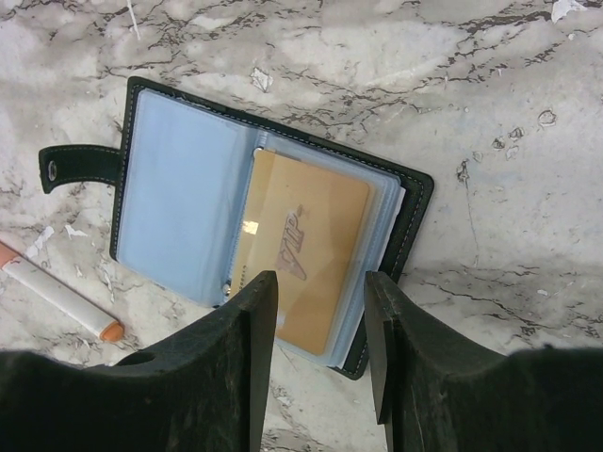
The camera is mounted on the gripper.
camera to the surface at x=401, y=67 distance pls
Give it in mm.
That's 162mm.
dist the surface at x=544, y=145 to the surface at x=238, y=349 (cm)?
approx 13.2cm
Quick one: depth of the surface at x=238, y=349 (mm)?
Close to 90mm.
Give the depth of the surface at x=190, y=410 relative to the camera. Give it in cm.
It's roughly 6.2cm from the lens.
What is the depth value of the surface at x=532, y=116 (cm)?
Depth: 14.5cm.
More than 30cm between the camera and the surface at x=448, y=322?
no
